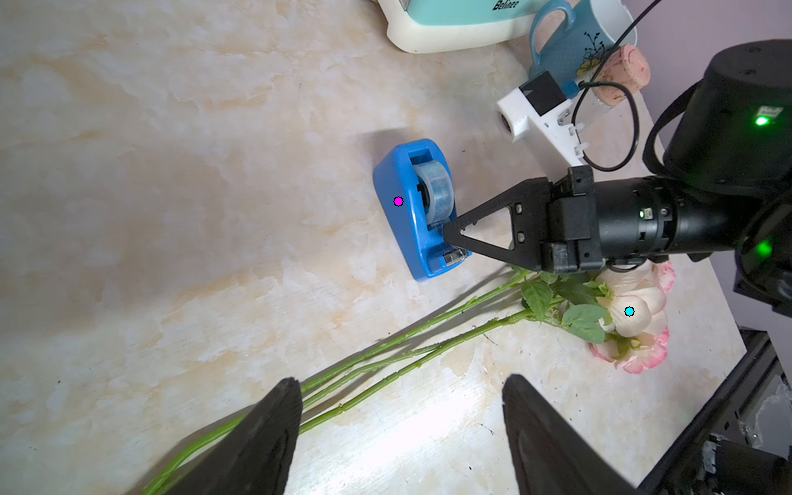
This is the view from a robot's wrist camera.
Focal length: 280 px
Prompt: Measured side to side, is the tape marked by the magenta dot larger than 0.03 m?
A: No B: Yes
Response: B

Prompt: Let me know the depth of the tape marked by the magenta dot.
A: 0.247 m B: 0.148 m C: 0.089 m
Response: A

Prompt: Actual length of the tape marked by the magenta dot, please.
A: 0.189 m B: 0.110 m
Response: B

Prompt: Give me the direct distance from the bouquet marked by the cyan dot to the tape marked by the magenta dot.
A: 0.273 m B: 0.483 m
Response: A

